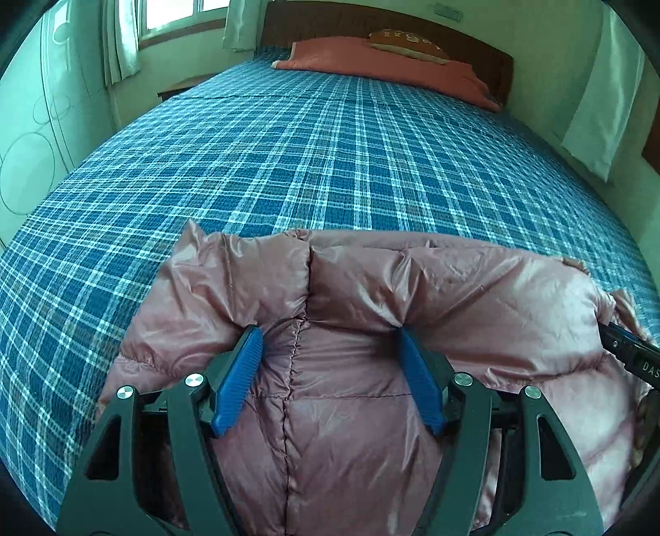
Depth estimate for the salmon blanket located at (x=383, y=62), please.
It's roughly 29.6 inches from the lens.
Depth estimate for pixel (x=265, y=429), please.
It's roughly 3.6 inches from the lens.
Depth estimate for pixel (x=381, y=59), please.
It's roughly 29.7 inches from the lens.
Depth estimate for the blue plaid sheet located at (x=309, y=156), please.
It's roughly 10.6 inches from the lens.
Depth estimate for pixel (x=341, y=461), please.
It's roughly 3.3 inches from the lens.
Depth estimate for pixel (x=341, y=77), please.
It's roughly 26.4 inches from the lens.
